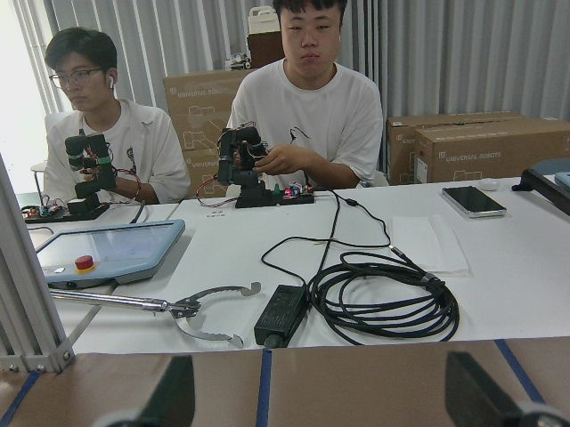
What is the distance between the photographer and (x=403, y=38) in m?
3.004

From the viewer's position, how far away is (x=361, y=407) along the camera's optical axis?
0.360 m

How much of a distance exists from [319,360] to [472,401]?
0.308m

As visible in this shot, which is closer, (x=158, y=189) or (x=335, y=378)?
(x=335, y=378)

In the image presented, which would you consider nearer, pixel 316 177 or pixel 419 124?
pixel 316 177

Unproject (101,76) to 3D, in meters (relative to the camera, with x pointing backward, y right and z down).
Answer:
(-1.211, -0.554, -0.396)

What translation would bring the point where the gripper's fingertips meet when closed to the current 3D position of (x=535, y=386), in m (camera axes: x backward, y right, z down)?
(-0.205, 0.208, 0.096)

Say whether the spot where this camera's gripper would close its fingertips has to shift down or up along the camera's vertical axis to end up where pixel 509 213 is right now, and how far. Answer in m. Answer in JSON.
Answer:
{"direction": "up", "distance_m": 0.054}

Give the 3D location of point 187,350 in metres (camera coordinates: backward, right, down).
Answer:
(-0.555, -0.138, 0.188)

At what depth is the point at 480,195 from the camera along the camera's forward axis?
0.942 meters

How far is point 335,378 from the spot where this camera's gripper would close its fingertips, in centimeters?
25.7

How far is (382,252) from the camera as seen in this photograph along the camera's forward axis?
762mm

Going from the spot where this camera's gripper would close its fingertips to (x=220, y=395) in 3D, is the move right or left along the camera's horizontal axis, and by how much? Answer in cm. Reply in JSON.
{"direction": "left", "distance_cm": 7.6}

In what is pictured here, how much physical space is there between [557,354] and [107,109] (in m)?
1.298

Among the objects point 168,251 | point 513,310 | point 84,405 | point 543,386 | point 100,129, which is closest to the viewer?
point 543,386

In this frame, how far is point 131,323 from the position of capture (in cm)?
62.0

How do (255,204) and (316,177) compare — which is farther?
(316,177)

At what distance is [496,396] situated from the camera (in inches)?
4.49

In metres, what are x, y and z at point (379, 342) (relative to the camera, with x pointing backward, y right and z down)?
(-0.541, 0.118, 0.172)

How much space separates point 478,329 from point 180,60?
2920mm

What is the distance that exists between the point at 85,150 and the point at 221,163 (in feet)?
1.120

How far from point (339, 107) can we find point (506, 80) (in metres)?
2.403

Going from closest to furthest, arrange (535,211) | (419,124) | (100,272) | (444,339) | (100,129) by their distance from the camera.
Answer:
(444,339), (100,272), (535,211), (100,129), (419,124)

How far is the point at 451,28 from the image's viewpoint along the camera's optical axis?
117.06 inches

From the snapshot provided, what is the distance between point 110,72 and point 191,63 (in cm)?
187.8

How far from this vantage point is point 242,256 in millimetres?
790

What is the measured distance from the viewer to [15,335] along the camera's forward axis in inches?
16.07
